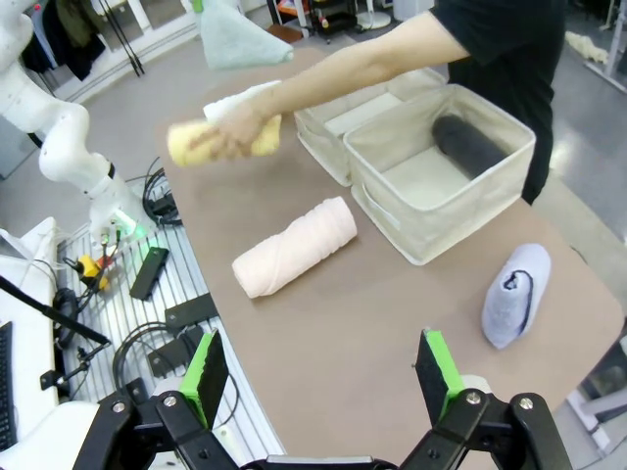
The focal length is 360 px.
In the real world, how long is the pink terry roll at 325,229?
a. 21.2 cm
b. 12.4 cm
a.
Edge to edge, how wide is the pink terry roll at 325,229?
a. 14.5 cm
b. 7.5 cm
b.
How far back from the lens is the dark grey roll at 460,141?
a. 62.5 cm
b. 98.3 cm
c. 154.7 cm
a.
